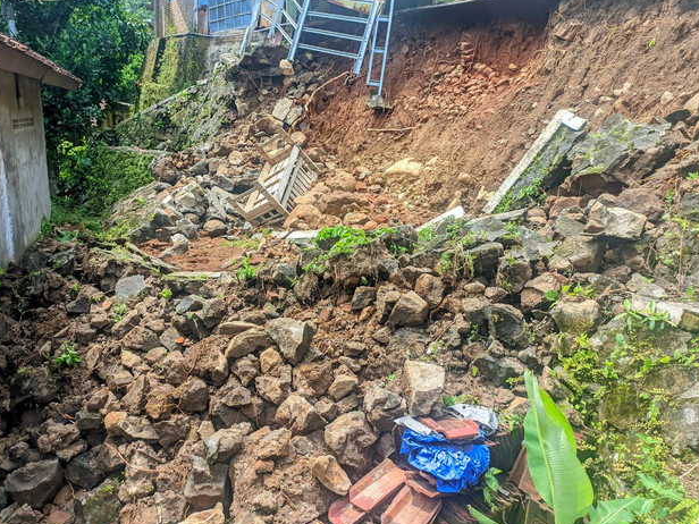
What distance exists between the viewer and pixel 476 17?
30.1 feet

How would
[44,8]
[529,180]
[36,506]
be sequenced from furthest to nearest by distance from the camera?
[44,8] → [529,180] → [36,506]

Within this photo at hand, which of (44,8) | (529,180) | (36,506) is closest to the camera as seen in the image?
(36,506)

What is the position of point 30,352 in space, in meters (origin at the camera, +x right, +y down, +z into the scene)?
(-2.89, 0.81, 4.43)

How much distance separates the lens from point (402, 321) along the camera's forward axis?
414cm

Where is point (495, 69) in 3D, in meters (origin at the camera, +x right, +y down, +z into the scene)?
(2.63, -3.47, 8.89)

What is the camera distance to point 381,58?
10.5 metres

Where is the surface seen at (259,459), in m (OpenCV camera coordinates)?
(-0.60, 1.32, 3.29)

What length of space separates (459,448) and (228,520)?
5.15 ft

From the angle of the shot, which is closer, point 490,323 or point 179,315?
point 490,323

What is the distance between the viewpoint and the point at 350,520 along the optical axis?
2.95 m

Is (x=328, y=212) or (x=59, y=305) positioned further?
(x=328, y=212)

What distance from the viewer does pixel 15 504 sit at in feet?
11.3

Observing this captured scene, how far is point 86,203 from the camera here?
1076 cm

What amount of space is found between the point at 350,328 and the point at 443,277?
3.09 ft

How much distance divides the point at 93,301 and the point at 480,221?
410cm

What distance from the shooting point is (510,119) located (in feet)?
25.4

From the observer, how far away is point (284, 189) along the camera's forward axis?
8125mm

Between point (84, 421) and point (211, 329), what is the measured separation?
1.23 m

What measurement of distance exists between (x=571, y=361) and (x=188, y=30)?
1674 centimetres

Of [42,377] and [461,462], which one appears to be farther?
[42,377]

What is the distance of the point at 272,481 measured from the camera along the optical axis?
319 cm

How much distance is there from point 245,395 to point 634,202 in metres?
3.75
